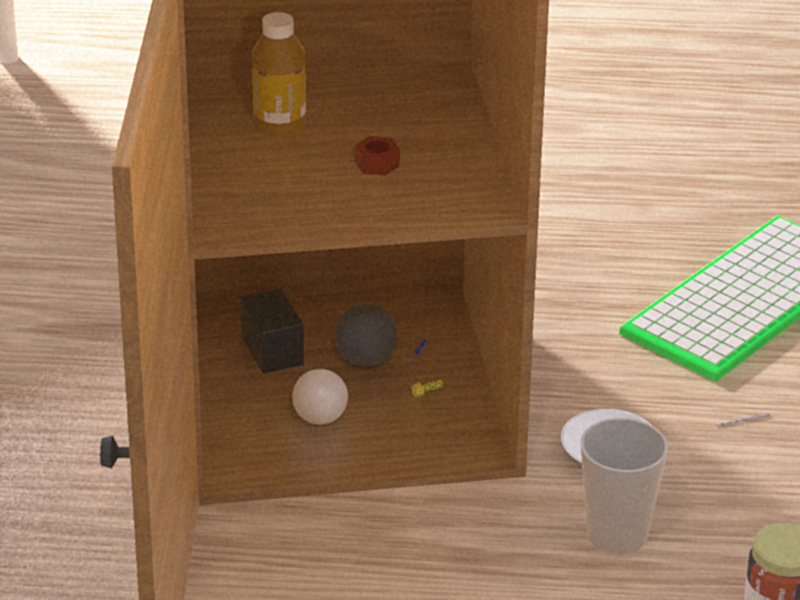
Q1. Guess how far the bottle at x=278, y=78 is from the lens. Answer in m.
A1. 2.54 metres

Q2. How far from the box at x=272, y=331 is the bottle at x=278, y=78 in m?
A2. 0.31 metres

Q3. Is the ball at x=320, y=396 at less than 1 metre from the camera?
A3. no

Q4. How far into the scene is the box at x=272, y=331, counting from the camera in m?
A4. 2.72 metres

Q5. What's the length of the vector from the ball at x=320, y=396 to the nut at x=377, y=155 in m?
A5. 0.28 metres

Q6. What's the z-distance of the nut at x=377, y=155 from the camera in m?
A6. 2.51 metres

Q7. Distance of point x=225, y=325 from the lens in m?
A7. 2.82 metres

